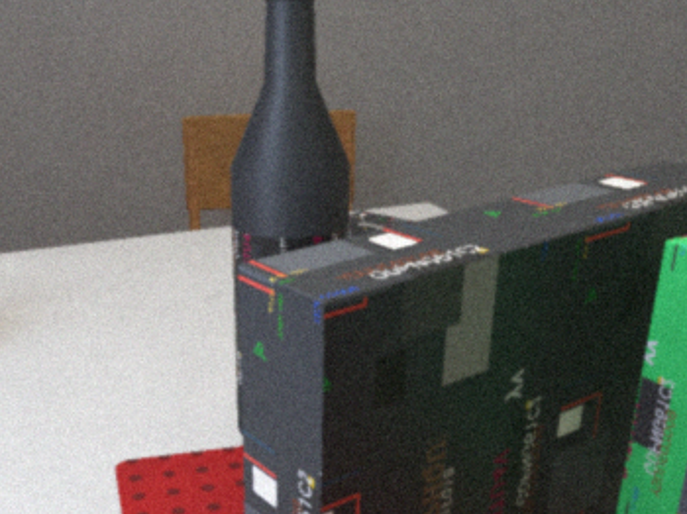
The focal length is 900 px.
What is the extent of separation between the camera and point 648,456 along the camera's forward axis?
0.435m

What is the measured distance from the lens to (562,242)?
427 millimetres

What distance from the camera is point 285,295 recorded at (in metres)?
0.361

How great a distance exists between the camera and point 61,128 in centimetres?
271.3

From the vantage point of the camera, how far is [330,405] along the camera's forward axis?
358 mm

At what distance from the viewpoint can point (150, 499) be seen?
537 mm

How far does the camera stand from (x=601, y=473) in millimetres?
510
